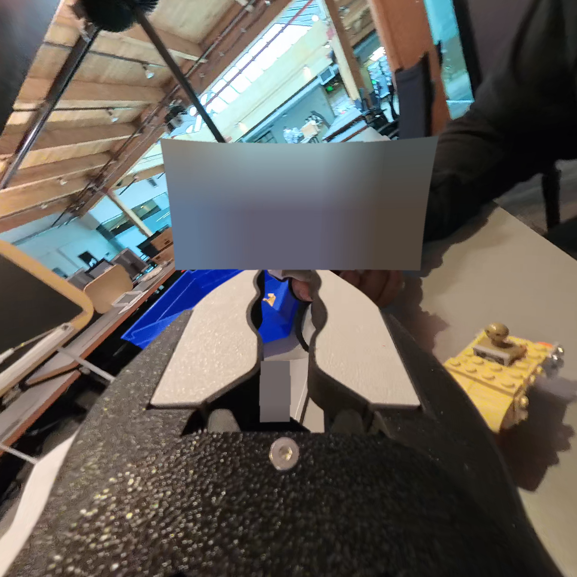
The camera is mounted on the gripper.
Find the depth of point x=94, y=32. Use feet. No need to be exact. Format: JSON
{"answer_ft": 9}
What is the depth value of point x=315, y=44? Use feet. No need to be exact. Format: JSON
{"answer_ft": 16}
Estimate depth: point x=116, y=108. Use feet. No need to be exact. Format: JSON
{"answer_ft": 15}
Point x=418, y=47 vs point x=154, y=238: is the first one nearer the camera? Format: JSON
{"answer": true}
how far away is point x=506, y=163 from the camera in this shot
Use feet. No need to be exact. Format: JSON
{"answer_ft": 1}
If you measured straight from point x=116, y=108 to point x=94, y=32 with a ruler, what would you get? Use feet. No need to be exact. Format: JSON
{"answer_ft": 8}
Estimate the real-world distance between point x=315, y=44 and point x=506, y=163. Use feet. No need to be exact. Format: JSON
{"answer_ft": 22}
